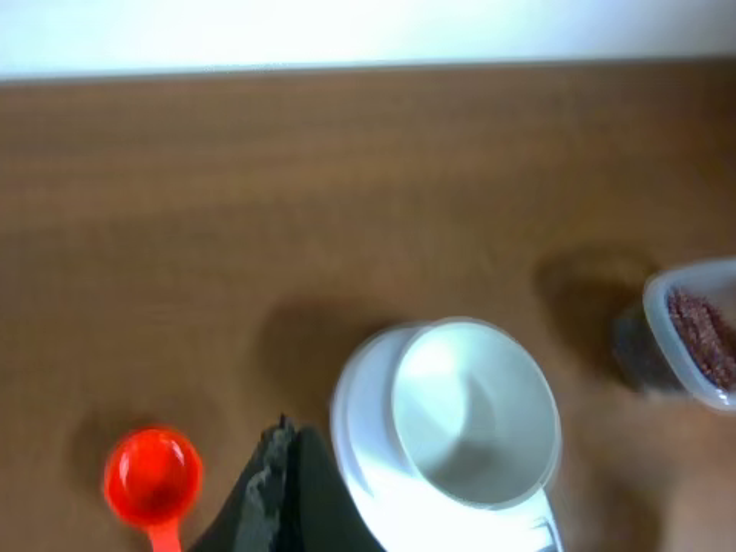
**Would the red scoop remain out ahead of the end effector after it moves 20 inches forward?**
nope

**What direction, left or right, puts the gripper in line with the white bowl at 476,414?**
right

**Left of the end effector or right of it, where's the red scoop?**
left

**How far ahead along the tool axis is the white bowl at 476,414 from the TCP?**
around 8.4 inches

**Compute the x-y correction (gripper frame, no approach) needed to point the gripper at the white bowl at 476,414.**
right: 5.1 inches / down: 7.1 inches

